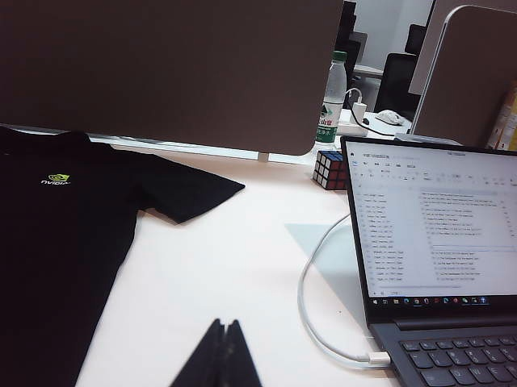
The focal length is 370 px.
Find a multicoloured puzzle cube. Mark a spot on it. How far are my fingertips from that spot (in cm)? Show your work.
Where the fingertips would meet: at (228, 335), depth ≈ 9.6 cm
Multicoloured puzzle cube: at (329, 170), depth ≈ 67.2 cm
Ahead = object depth - fingertip depth = 67.2 - 9.6 = 57.6 cm
Right of the fingertips ≈ 13.1 cm
Down from the fingertips ≈ -7.7 cm
Distance = √(ahead² + right² + down²) = √(57.6² + 13.1² + (-7.7)²) = 59.6 cm
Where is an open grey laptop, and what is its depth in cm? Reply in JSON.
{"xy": [433, 250], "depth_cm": 39.9}
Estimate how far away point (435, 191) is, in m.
0.42
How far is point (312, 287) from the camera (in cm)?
41.8
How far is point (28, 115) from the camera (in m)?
0.70
